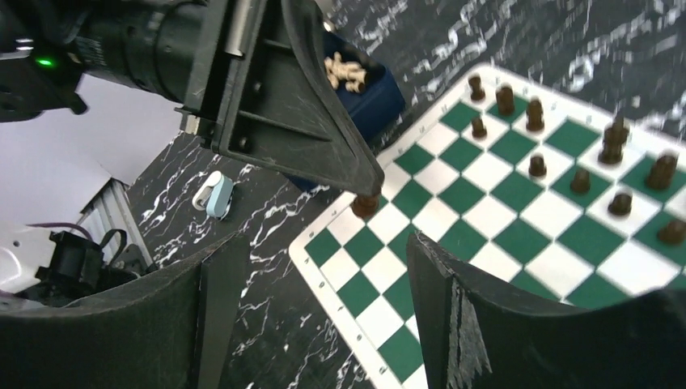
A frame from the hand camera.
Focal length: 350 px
Seen from the camera, the spot at <115, 112> lies at a depth of 66.3 cm.
The spot at <340, 205> and the spot at <184, 305> are 34.4 cm apart.
The spot at <340, 205> is at a depth of 42.9 cm.
The spot at <184, 305> lies at roughly 8.7 cm from the camera.
Given the spot at <172, 211> and the spot at <68, 31>, the farther one from the lens is the spot at <172, 211>.
The spot at <662, 23> sits deeper in the scene than the spot at <236, 283>, by 22.0 cm.
The straight-line distance between the spot at <115, 112> and the spot at <236, 283> is 69.1 cm.
